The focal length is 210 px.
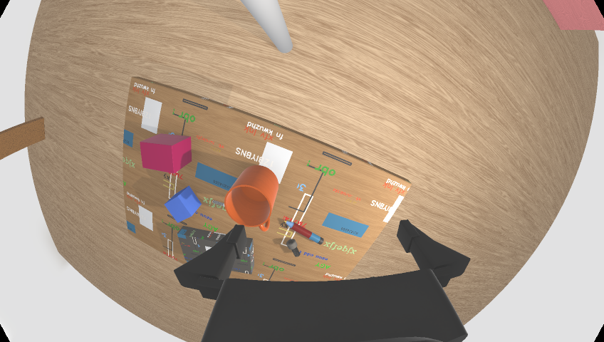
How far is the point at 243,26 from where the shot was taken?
40.49 inches

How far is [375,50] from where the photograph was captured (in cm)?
106.4

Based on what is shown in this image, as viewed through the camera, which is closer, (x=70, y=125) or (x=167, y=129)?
(x=167, y=129)

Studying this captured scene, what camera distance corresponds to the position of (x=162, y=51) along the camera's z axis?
1064 mm

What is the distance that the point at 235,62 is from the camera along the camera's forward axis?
3.655ft

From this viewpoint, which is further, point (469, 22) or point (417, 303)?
point (469, 22)

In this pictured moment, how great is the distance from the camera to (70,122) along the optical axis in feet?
4.026

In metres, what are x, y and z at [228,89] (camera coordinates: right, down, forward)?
(-0.449, -0.502, 1.177)

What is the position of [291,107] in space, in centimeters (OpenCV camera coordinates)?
(-6.2, -38.0, 121.5)

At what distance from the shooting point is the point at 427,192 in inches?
55.15

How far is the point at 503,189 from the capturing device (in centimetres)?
138.0

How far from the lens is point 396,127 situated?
1.237m

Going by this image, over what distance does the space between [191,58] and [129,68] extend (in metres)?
0.599

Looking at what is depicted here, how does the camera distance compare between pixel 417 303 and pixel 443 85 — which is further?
pixel 443 85

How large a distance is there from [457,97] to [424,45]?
1.417 ft

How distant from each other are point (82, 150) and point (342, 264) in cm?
258.8

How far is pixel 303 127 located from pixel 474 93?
130.0 cm
